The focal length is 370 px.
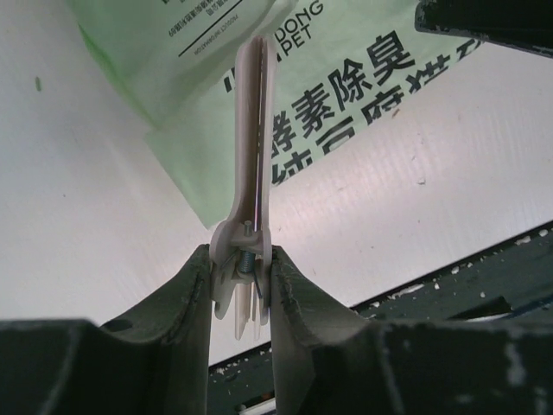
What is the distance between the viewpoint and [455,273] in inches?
11.20

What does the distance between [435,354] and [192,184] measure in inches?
7.98

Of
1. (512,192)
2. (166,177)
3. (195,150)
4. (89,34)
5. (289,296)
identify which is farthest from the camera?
(512,192)

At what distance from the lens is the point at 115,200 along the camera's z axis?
0.235 metres

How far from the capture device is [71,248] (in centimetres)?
24.2

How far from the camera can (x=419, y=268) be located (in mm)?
281

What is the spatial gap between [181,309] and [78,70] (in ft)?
0.615

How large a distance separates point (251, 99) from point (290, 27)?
0.101 metres

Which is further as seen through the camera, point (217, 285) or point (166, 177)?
point (166, 177)

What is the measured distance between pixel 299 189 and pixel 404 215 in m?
0.078

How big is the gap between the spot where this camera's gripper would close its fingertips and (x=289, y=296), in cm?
5.9

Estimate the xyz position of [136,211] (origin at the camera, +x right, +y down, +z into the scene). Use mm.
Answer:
(-93, 3, 240)

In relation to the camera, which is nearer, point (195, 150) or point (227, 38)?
point (227, 38)

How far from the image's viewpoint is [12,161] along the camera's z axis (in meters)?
0.218

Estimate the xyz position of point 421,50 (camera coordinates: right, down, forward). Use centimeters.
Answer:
(8.3, -9.0, 22.0)

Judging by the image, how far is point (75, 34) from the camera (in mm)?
201

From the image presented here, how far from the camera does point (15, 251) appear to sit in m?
0.237

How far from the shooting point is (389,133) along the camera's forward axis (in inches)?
9.64

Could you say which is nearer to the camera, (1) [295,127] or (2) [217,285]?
(2) [217,285]

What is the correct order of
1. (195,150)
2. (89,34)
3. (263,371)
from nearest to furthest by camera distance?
1. (89,34)
2. (195,150)
3. (263,371)

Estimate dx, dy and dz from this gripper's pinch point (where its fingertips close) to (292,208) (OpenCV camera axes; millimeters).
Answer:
(24, -18, 104)

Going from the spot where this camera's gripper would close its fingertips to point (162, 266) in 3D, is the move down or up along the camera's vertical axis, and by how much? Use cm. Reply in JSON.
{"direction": "down", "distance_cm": 2.3}

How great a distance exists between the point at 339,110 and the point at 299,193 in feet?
0.193

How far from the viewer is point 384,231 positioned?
268 mm

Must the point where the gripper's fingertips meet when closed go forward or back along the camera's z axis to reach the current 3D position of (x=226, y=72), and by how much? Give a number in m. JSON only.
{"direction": "forward", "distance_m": 0.048}

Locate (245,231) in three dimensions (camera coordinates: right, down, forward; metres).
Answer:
(-0.011, 0.009, 0.133)

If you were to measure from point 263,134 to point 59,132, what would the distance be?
6.27 inches
